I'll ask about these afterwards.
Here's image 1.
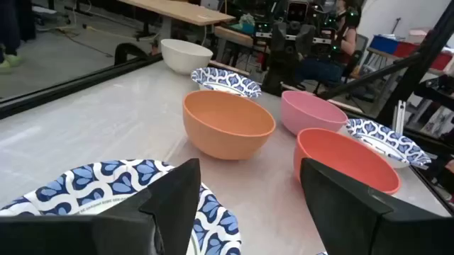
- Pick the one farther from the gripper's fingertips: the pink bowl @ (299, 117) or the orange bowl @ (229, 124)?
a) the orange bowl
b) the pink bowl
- b
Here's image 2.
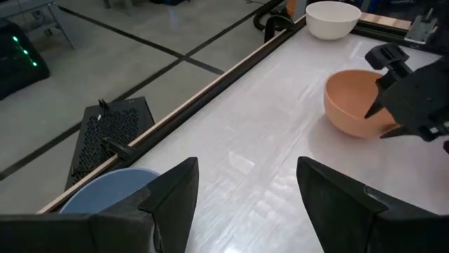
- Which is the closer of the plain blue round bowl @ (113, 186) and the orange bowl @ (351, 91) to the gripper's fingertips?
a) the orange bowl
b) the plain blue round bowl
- b
